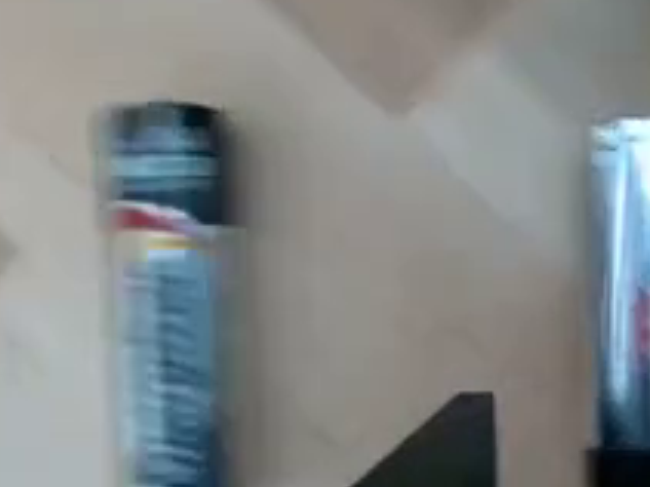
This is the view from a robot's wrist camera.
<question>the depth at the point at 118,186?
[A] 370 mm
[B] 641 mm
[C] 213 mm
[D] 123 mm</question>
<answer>D</answer>
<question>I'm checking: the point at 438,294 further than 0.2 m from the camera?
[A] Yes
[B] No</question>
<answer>B</answer>
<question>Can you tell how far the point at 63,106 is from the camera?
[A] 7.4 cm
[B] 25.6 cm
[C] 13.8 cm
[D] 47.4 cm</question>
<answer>C</answer>
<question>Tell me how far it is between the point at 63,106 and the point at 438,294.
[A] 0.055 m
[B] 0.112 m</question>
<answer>A</answer>
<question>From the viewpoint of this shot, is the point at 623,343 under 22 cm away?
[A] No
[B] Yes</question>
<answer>B</answer>
